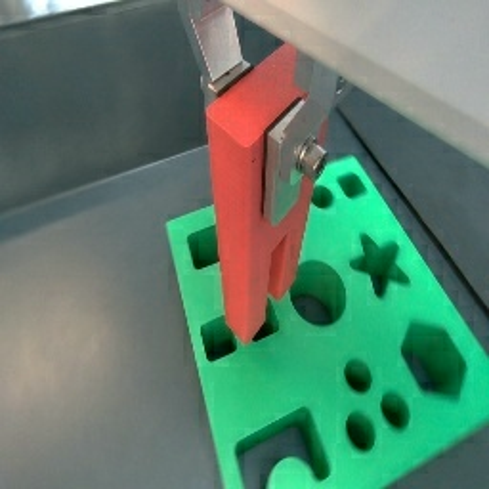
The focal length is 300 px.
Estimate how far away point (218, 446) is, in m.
0.218
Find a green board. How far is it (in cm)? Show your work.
Pixel: (375, 371)
Endpoints: (200, 381), (443, 294)
Size in pixels = sqrt((443 - 200)**2 + (381 - 294)**2) = 258 px
Real size ~ 22.9 cm
Depth = focal length * real size / size in pixels = 300 * 22.9 / 258 = 26.6 cm
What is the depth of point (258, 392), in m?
0.236
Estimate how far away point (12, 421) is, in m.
0.271
